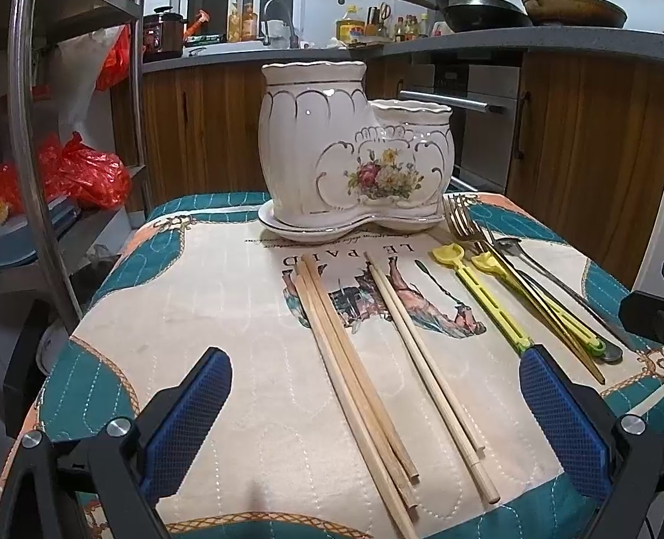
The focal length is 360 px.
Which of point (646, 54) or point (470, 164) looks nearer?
point (646, 54)

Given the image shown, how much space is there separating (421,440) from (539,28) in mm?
710

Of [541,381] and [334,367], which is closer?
[541,381]

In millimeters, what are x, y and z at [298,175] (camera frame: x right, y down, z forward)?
(-26, -70, 263)

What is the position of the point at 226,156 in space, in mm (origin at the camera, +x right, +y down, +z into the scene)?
(-493, -510, 1547)

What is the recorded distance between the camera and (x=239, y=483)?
122 mm

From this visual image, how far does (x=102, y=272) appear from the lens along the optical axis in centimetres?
88.6

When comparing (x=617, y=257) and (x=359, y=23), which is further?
(x=359, y=23)

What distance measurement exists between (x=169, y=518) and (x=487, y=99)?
904 mm

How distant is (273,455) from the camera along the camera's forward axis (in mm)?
135

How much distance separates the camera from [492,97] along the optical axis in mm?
705

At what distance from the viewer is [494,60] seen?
697 millimetres

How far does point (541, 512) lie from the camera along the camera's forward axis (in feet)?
0.328

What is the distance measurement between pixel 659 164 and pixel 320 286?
517 millimetres

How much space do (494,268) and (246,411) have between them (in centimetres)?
20.7

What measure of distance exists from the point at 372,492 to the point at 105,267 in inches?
40.55

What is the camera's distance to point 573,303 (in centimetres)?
21.7

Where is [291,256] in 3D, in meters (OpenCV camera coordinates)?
(-0.033, -0.011, 0.290)

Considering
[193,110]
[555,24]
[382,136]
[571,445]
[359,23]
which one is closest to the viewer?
[571,445]

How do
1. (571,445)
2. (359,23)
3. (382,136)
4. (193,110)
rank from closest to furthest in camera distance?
(571,445) → (382,136) → (193,110) → (359,23)

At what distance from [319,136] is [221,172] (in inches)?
57.87

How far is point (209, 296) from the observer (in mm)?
238

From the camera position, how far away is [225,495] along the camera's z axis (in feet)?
0.383
